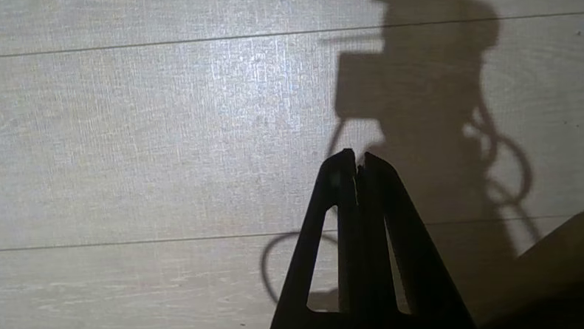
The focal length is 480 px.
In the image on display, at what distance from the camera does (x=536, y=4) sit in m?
0.435

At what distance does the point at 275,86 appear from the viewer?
46.9 cm

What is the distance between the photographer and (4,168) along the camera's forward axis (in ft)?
1.664

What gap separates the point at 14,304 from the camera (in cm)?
54.7

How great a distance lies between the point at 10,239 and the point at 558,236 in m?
0.585

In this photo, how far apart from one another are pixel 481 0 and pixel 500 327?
34.3cm

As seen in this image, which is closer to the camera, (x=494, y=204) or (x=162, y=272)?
(x=494, y=204)

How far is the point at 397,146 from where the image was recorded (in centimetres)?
47.5

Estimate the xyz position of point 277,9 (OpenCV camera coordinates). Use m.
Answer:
(-0.012, -0.142, 0.451)

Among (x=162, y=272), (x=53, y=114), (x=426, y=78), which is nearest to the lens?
(x=426, y=78)

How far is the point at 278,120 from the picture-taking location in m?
0.477

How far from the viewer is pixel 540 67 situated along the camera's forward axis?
1.471ft

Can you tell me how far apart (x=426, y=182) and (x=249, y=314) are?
241 millimetres

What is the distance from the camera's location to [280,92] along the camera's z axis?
0.470 metres

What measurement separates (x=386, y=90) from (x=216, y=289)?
278 mm

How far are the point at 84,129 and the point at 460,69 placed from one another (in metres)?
0.373

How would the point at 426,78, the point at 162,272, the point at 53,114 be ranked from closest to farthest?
1. the point at 426,78
2. the point at 53,114
3. the point at 162,272

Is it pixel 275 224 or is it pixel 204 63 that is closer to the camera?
pixel 204 63

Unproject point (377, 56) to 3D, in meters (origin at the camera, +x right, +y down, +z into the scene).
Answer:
(0.081, -0.101, 0.456)

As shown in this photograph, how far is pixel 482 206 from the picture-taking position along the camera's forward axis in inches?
19.08

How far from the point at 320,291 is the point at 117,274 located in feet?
0.729

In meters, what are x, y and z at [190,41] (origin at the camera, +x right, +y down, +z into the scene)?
(-0.094, -0.115, 0.464)
